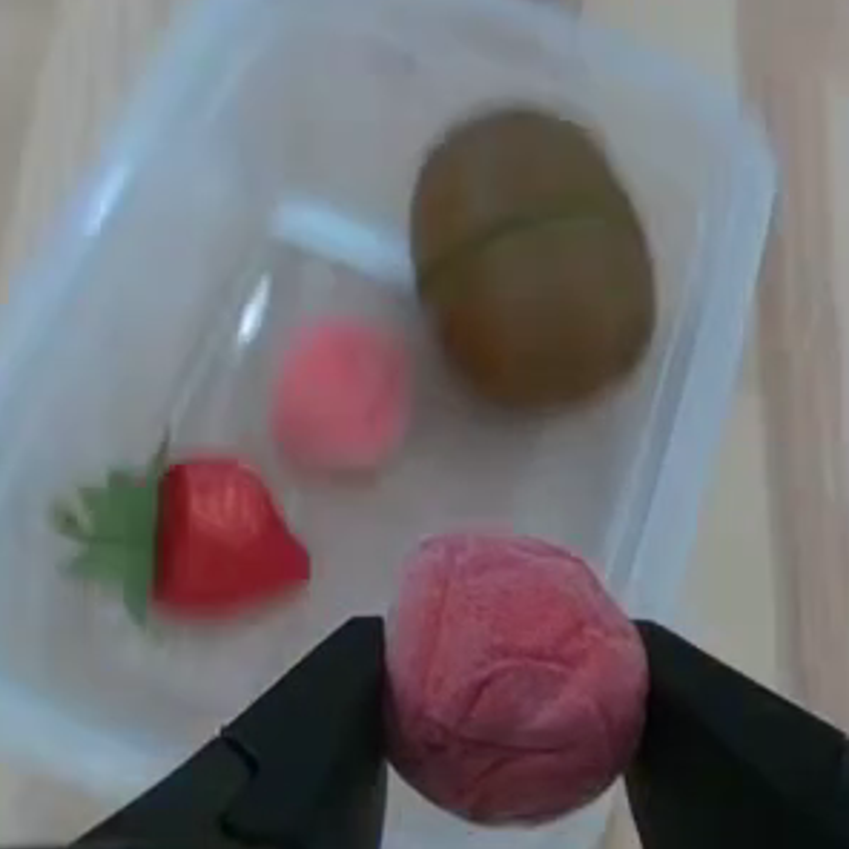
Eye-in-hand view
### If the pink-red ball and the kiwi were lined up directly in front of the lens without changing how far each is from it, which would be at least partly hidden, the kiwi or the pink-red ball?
The kiwi.

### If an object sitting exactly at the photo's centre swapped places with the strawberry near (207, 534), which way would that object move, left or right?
Left.

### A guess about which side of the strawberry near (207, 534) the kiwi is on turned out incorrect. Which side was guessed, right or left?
Left.

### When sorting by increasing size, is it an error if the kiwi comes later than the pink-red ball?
No.

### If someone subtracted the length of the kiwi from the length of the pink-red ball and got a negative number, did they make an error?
No.

